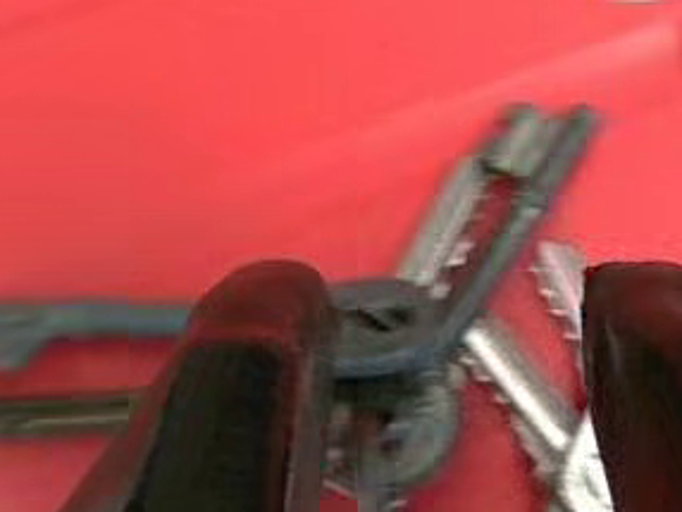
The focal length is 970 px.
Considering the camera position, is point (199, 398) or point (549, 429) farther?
point (549, 429)

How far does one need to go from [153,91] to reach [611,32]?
0.229 ft

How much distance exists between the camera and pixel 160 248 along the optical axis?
13.9cm

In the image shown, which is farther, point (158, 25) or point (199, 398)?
point (158, 25)

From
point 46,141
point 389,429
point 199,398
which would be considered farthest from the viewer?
point 46,141

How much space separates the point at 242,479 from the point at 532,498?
72 millimetres

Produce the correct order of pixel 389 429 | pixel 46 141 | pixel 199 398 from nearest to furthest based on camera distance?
1. pixel 199 398
2. pixel 389 429
3. pixel 46 141

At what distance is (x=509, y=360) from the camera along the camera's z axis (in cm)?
12.9

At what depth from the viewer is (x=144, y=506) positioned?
63 millimetres

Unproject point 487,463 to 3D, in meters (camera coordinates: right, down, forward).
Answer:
(0.019, 0.028, 0.128)

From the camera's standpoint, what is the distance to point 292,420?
0.072m

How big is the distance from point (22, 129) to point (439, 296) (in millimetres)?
67

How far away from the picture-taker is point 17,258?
140 millimetres

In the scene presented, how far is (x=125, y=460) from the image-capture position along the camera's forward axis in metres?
0.068

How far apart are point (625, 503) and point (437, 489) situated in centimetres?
3.0

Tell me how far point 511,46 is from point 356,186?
0.107 ft

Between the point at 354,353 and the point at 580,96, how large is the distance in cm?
5.4

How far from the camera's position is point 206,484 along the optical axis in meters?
0.064

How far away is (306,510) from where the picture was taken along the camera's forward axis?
75mm

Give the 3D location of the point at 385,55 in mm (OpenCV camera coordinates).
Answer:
(7, -30, 145)

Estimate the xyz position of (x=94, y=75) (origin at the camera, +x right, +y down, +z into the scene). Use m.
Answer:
(-0.037, -0.027, 0.149)

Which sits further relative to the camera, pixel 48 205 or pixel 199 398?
pixel 48 205

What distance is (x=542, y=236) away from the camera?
0.449 feet
